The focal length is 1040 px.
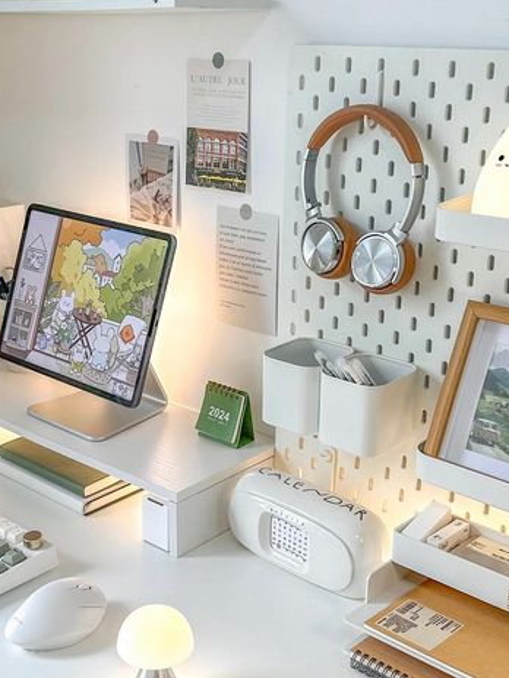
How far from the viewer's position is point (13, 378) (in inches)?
69.6

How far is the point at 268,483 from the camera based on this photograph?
1.39 m

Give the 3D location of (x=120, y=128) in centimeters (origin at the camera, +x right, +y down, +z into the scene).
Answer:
(-21, -34, 165)

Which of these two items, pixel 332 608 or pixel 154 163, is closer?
pixel 332 608

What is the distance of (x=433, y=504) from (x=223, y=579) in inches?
11.3

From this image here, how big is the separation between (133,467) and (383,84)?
607 mm

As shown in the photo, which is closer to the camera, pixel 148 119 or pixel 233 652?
pixel 233 652

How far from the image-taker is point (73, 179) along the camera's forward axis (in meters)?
1.76

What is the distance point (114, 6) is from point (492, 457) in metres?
0.72

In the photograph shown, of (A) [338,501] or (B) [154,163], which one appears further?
(B) [154,163]

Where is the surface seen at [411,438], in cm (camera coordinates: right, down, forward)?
(20, 13, 137)

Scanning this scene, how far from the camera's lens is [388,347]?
1.36 m

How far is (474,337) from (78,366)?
0.67 meters

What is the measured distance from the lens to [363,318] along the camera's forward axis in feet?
4.53

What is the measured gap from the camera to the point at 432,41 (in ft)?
4.09

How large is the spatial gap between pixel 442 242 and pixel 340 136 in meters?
0.20

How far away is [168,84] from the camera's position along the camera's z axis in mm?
1556

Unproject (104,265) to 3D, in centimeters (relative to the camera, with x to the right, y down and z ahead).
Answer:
(-23, -11, 161)

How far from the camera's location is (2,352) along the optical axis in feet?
5.72

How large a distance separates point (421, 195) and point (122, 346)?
54cm

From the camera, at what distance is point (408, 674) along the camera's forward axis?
1136 millimetres
